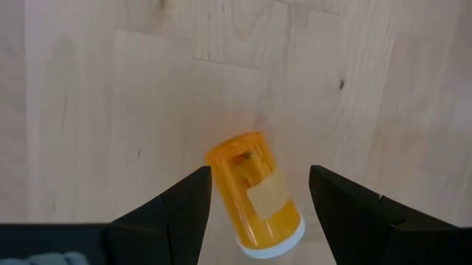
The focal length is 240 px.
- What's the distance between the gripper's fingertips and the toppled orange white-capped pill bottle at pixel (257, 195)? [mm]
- 30 millimetres
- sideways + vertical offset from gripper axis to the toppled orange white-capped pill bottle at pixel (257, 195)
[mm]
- 1 millimetre right, 24 millimetres down
